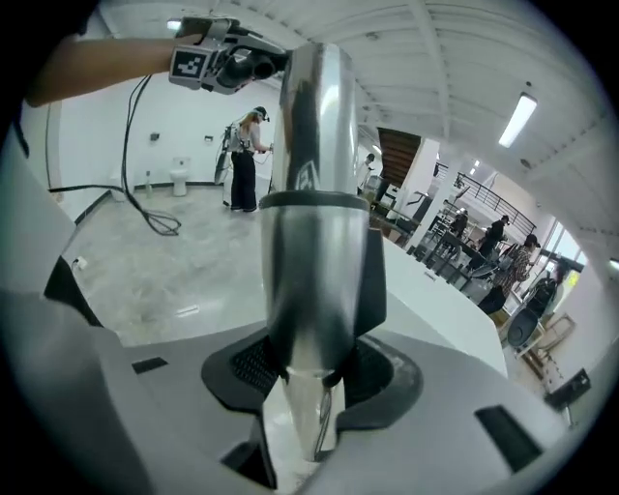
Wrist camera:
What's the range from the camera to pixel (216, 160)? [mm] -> 2642
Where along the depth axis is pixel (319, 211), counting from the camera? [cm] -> 5.5
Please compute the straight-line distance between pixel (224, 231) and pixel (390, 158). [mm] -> 5211
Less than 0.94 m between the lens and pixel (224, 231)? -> No
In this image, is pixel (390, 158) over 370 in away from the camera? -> No
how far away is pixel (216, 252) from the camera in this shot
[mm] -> 1277
